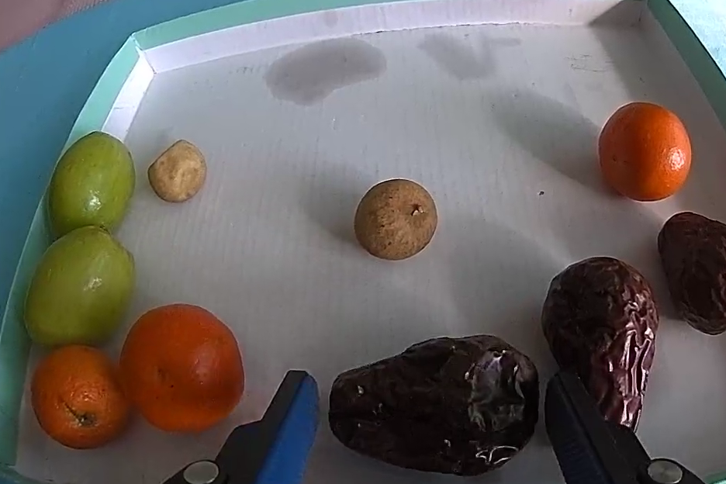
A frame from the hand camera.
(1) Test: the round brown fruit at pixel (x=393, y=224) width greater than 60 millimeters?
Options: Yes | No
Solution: No
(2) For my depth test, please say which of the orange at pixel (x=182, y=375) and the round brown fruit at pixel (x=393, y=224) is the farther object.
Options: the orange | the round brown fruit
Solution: the round brown fruit
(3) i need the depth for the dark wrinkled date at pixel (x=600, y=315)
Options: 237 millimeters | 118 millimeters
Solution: 118 millimeters
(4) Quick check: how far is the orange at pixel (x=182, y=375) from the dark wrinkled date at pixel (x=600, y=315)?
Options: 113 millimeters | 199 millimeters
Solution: 113 millimeters
